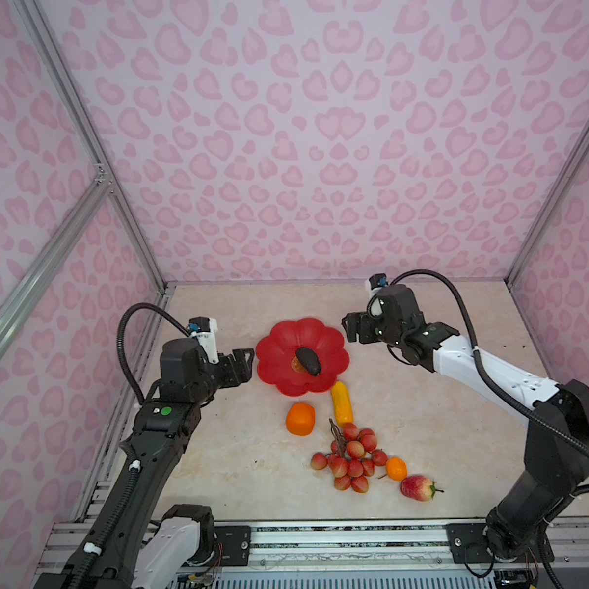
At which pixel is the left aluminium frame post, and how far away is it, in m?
(103, 168), 0.922 m
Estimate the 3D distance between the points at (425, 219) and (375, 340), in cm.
48.9
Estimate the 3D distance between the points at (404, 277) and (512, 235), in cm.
59.8
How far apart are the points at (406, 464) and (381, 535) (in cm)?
16.0
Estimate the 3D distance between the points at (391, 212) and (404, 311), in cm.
51.0
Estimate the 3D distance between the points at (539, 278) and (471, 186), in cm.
38.0
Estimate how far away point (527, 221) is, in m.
1.10
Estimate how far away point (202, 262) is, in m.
1.21
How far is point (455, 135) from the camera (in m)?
0.91
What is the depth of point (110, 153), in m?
0.93
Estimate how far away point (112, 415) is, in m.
0.99
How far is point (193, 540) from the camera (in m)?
0.62
